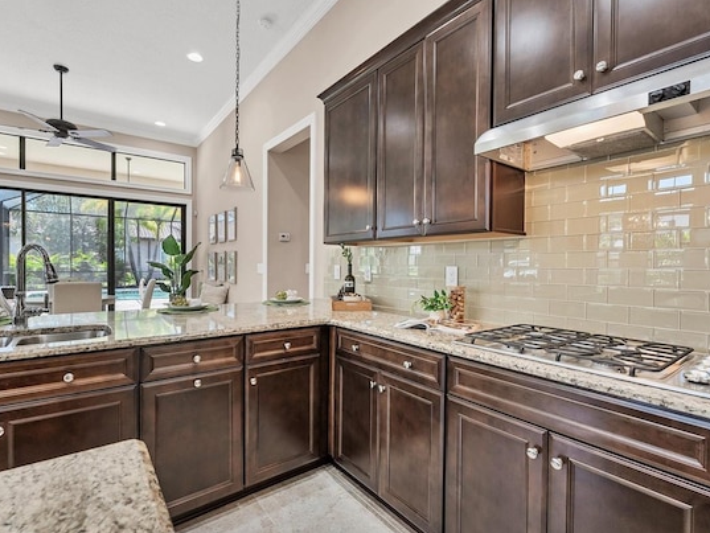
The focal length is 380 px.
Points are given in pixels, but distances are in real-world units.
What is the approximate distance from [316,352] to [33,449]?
1.35 meters

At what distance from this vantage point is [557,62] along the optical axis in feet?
5.05

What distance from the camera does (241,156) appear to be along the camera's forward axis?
2903 millimetres

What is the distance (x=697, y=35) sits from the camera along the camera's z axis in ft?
3.93

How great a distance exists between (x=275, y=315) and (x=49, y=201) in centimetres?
529

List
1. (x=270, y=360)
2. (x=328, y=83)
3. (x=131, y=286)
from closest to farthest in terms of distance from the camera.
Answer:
(x=270, y=360)
(x=328, y=83)
(x=131, y=286)

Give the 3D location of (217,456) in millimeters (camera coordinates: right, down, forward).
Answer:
(-710, 981, 1917)

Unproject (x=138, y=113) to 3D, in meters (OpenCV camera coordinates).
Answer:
(-3.27, -2.31, 5.62)

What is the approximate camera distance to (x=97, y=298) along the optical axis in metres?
3.97

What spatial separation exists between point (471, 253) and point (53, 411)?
2127 millimetres

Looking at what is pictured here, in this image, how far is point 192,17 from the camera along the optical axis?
345cm

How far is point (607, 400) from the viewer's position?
3.69ft

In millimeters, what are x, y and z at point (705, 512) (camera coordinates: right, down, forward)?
(877, 617, 966)

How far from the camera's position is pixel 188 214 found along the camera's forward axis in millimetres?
6656

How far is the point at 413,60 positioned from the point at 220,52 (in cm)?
281

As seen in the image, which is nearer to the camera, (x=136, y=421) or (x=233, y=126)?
(x=136, y=421)

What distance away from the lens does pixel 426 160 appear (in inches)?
80.9

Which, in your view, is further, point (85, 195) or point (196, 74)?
point (85, 195)

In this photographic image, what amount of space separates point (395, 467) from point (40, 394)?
1.58m

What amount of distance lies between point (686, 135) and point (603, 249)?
1.65ft

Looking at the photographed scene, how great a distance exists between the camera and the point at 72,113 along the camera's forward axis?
5.56 metres

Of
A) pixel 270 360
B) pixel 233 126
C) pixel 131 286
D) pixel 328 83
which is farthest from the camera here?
pixel 131 286
